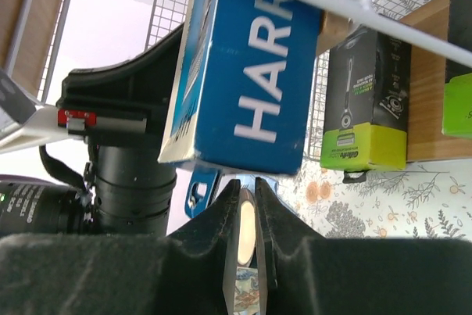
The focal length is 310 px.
From the camera's viewpoint, on which side of the blue pack @ 237,116 is the green razor pack @ 369,66 located: left or right?
A: right B: left
A: right
Two claims: the blue pack @ 237,116 is to the left of the green razor pack @ 369,66, or the blue pack @ 237,116 is to the right of the green razor pack @ 369,66, from the camera's view. Which direction appears in the false claim: left or right?
A: left B: right
B: right
In a depth map where nearer surfaces are rendered brighter, which of the green razor pack @ 369,66 or the blue pack @ 237,116 would appear darker?
A: the blue pack B: the green razor pack
B: the green razor pack
If a flash went off at the camera, which object would its light reach first, the blue pack @ 237,116 or the green razor pack @ 369,66?
A: the green razor pack B: the blue pack
B: the blue pack
